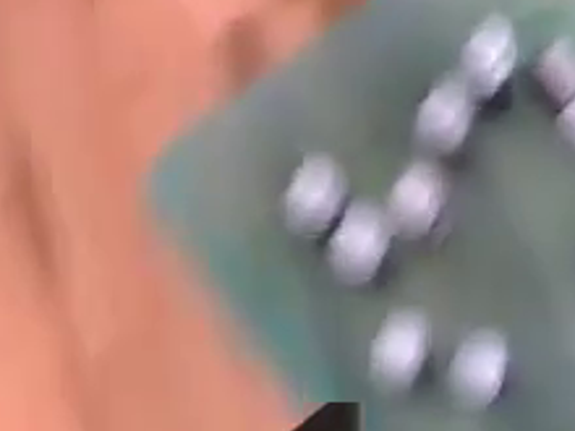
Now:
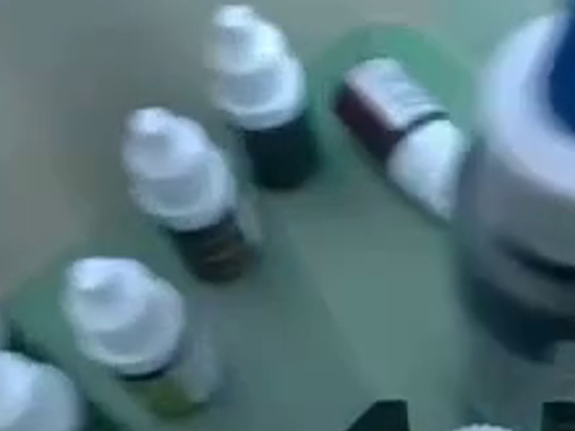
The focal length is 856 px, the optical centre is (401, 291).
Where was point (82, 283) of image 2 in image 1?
[396, 186]
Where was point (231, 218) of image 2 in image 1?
[466, 142]
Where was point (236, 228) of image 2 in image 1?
[468, 146]
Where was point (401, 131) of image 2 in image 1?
[567, 96]
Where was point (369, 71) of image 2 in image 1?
[551, 55]
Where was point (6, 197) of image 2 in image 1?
[316, 106]
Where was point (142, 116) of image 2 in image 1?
[432, 92]
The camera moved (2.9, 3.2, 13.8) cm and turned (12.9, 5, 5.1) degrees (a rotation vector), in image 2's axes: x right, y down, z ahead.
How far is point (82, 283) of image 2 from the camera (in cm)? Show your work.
Same point in image 1: (396, 186)
Lens distortion: small
Corrected for the turn = (396, 186) rotated by (-12.9, -5, -5.1) degrees = (320, 384)
Disparity in x = 320 − 82 = 238 px
Pixels from centre = 320 − 401 = -81 px
Depth = (focal length × move right − pixels from centre × move ahead) / disparity = (856 × 2.9 − (-81) × 13.8) / 238 = (2482.4 − (-1117.8)) / 238 = 3600.2 / 238 = 15.1 cm
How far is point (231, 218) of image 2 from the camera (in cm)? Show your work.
Same point in image 1: (466, 142)
Lens distortion: small
Corrected for the turn = (466, 142) rotated by (-12.9, -5, -5.1) degrees = (386, 334)
Disparity in x = 386 − 231 = 155 px
Pixels from centre = 386 − 401 = -15 px
Depth = (focal length × move right − pixels from centre × move ahead) / disparity = (856 × 2.9 − (-15) × 13.8) / 155 = (2482.4 − (-207)) / 155 = 2689.4 / 155 = 17.4 cm
